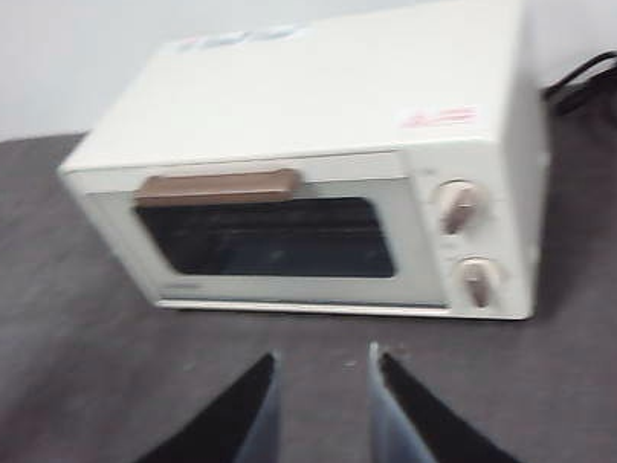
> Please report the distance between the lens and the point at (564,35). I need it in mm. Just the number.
743
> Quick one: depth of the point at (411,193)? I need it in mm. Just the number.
478
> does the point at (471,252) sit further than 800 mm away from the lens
nope
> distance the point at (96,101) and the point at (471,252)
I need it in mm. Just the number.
697
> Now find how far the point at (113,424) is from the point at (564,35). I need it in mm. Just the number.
605
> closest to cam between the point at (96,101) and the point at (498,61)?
point at (498,61)
